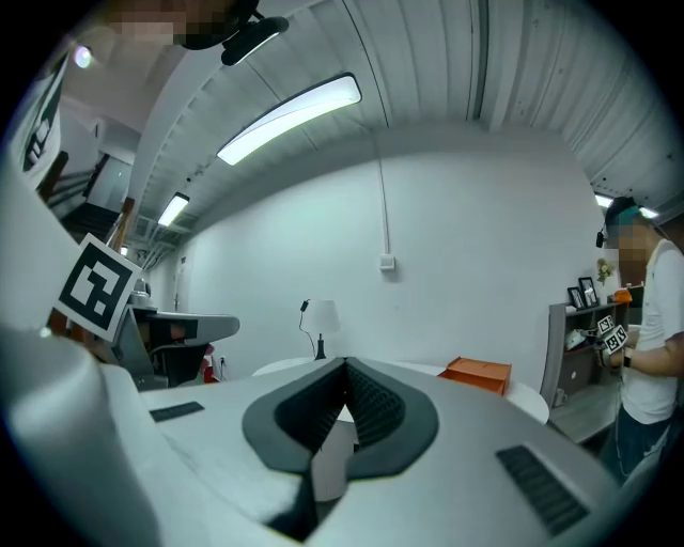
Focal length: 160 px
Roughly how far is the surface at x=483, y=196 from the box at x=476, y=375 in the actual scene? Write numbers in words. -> One thousand twenty-three millimetres
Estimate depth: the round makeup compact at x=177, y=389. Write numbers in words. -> Not in frame
